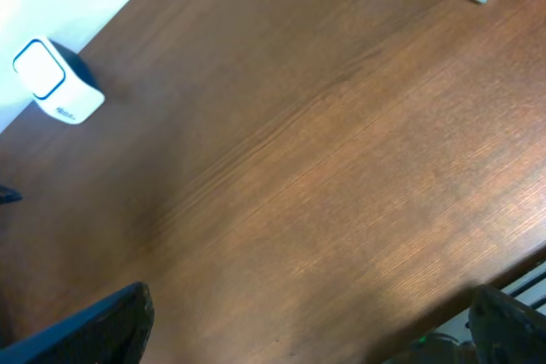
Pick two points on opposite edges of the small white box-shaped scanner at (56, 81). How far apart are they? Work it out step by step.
Actual size ≈ 10.4 cm
Opposite edges: (35, 99), (81, 60)
Size in pixels = √((81 - 35)² + (99 - 60)²) = 60 px
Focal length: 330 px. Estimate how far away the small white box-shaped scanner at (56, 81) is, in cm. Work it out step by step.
Distance from the camera = focal length × actual size / size in pixels = 330 × 10.4 / 60 = 57.2 cm
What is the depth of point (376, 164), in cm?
43.2
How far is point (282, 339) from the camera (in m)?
0.44
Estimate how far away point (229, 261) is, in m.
0.48
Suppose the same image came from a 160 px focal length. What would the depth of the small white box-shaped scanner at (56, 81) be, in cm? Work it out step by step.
Distance from the camera = focal length × actual size / size in pixels = 160 × 10.4 / 60 = 27.7 cm
